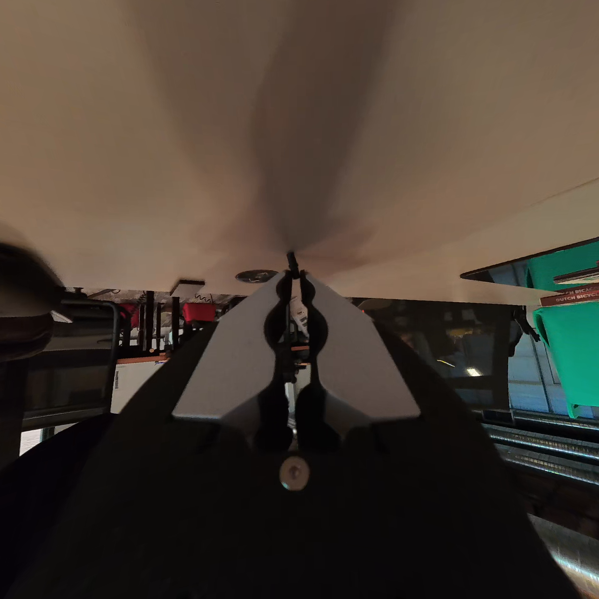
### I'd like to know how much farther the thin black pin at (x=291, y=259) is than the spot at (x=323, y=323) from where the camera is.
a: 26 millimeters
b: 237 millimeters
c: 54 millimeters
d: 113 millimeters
c

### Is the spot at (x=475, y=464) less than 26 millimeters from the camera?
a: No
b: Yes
a

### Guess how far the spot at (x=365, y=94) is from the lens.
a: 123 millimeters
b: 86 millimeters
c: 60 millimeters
c

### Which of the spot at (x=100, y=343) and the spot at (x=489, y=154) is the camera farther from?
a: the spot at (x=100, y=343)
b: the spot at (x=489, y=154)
a

